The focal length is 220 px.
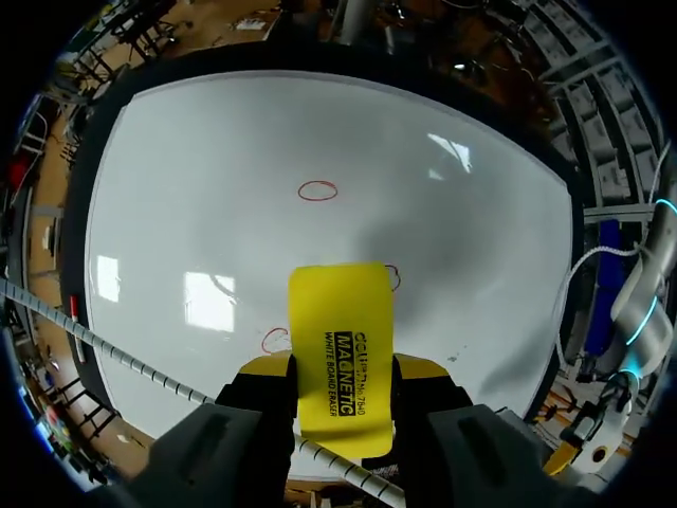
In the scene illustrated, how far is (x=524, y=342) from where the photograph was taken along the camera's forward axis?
0.266m

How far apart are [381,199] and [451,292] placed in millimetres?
134

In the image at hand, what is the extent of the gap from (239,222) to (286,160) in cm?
7.9

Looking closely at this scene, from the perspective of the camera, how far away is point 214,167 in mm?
196

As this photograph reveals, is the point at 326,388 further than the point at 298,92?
No

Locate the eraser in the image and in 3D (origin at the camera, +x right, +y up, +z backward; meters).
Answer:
[341,319], at (-0.001, -0.026, -0.093)

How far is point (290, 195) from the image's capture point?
0.686 feet

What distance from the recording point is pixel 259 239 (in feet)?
0.678

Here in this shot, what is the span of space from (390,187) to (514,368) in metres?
0.364

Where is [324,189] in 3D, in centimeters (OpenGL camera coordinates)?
(-2.0, 6.9, -21.4)

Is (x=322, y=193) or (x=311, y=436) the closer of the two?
(x=311, y=436)

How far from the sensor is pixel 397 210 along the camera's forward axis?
22.4cm

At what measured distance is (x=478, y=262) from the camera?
0.794 feet

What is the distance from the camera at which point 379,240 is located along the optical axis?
223 mm

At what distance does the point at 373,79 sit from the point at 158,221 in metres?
0.314

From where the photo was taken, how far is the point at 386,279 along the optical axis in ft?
0.319

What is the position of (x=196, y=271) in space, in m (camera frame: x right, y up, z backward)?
(-0.156, -0.013, -0.197)
